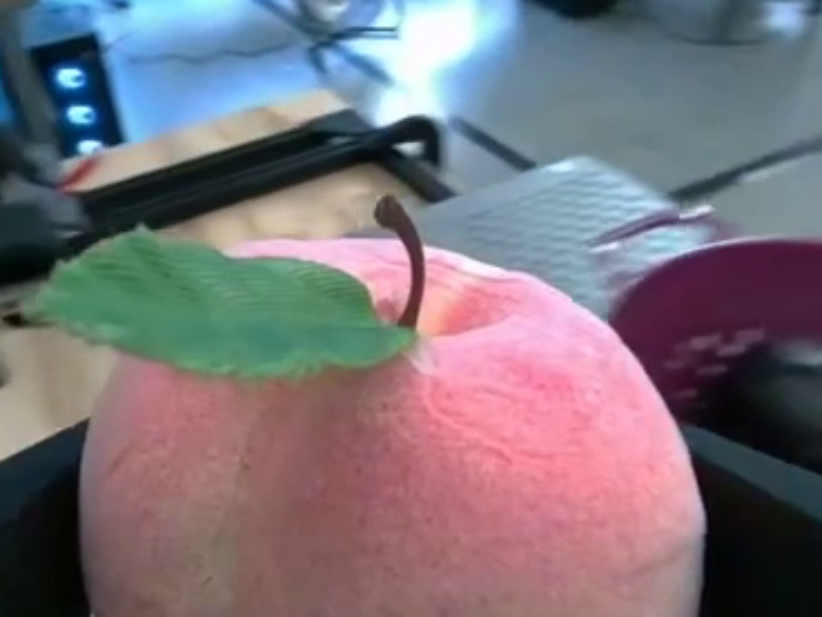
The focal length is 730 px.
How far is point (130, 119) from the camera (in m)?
2.777
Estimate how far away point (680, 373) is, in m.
0.245
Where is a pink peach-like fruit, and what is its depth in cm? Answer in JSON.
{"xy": [388, 484], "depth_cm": 6.8}
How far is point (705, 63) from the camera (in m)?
2.716
